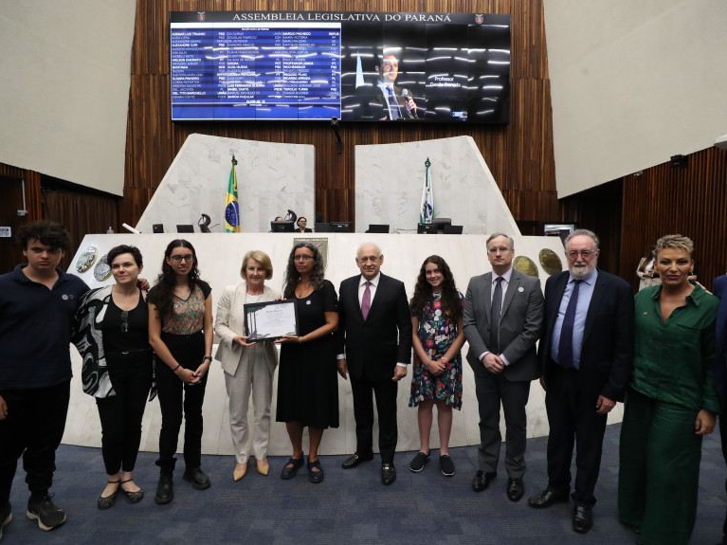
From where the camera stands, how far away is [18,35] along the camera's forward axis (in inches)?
304

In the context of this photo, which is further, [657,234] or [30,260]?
[657,234]

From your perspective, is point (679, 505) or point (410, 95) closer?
point (679, 505)

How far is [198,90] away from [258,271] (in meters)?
9.35

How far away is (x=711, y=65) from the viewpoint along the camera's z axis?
5.85m

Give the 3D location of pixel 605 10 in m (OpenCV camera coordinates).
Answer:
(4.78, -5.16, 8.22)

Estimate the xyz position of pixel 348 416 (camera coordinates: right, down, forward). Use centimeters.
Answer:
(-13, 123, 366)

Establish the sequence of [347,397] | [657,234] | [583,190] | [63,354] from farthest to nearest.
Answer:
[583,190], [657,234], [347,397], [63,354]

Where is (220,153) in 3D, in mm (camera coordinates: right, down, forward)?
(-3134, -2630, 9520)

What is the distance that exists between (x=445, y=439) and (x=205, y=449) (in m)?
1.92

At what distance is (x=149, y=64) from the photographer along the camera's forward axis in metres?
10.8

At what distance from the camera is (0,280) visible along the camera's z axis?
2.34 metres

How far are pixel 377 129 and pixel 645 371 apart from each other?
9.49 m

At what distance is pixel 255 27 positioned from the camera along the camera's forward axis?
10.3 metres

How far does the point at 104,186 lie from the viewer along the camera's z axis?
10274mm

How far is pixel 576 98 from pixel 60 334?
10.4 meters

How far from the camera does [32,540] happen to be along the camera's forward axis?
2411mm

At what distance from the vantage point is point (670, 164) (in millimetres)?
6668

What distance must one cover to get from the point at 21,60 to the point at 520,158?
34.5ft

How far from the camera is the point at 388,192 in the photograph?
10054mm

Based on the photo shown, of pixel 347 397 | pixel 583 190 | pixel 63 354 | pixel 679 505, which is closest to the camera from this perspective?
pixel 679 505

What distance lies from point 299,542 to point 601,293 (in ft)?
7.07
